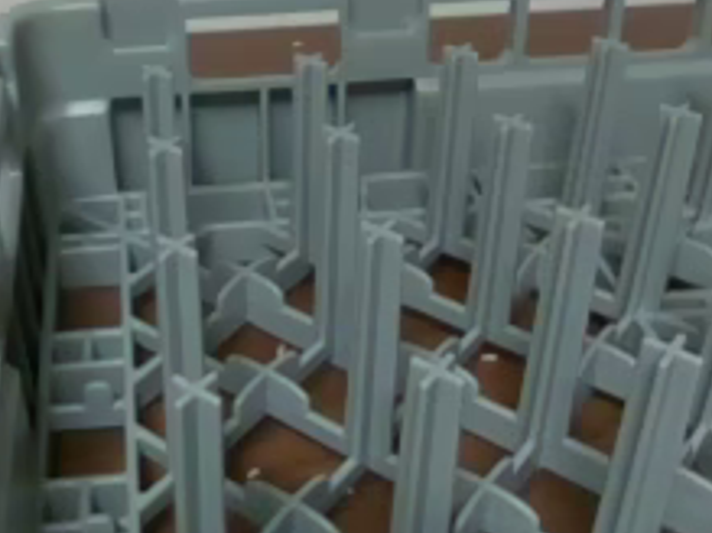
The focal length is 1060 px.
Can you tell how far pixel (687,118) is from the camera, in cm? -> About 35.2 cm
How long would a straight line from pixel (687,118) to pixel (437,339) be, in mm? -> About 110 mm
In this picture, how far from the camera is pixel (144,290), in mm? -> About 391 mm
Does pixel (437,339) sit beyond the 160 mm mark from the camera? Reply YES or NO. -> YES
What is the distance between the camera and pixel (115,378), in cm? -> About 34.1 cm
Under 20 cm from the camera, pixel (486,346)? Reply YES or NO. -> NO
